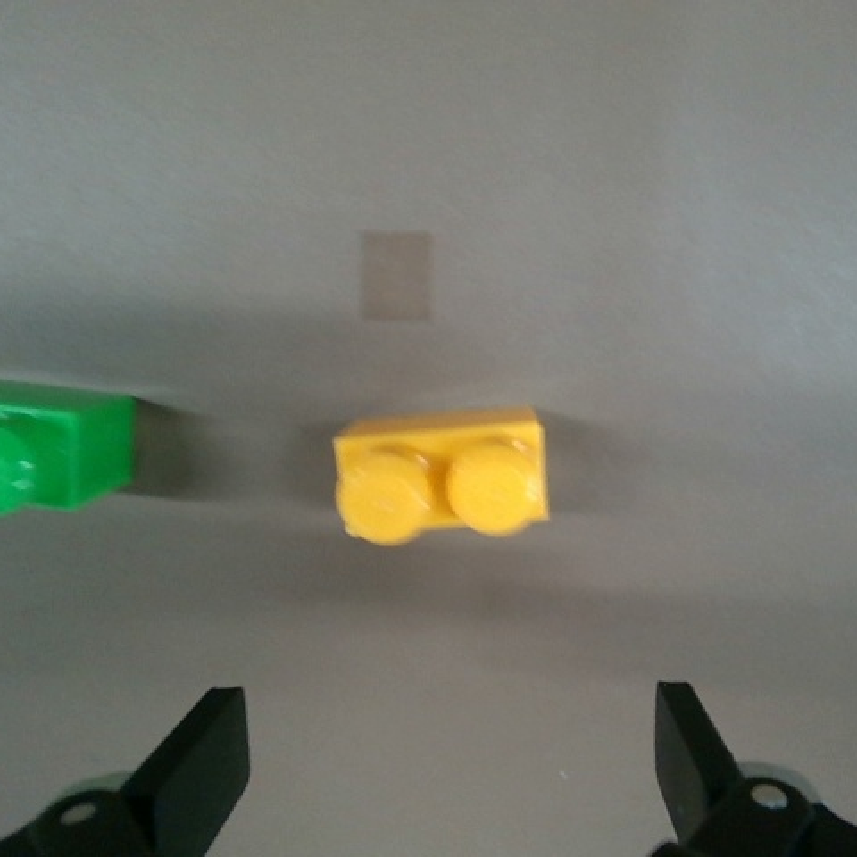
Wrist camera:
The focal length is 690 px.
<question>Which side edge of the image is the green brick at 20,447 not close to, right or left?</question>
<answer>right</answer>
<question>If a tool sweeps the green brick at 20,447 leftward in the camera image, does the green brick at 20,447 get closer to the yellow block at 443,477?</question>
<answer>no</answer>
